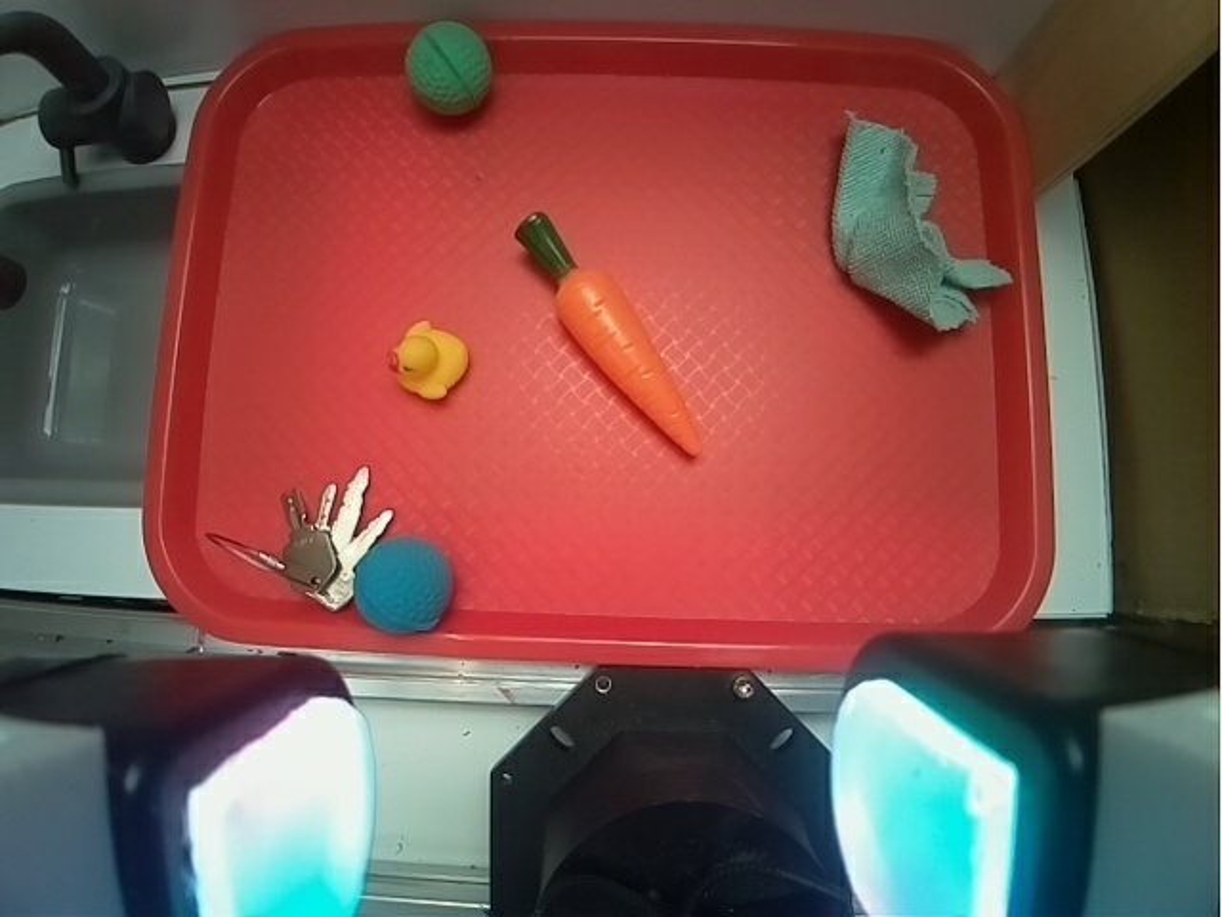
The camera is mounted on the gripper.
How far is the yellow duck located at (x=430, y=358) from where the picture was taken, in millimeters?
277mm

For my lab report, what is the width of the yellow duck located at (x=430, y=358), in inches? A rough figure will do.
1in

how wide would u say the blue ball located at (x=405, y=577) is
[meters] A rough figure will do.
0.04m

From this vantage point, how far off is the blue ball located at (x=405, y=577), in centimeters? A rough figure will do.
25cm

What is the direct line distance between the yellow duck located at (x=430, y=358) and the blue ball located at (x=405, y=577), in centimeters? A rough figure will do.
10cm

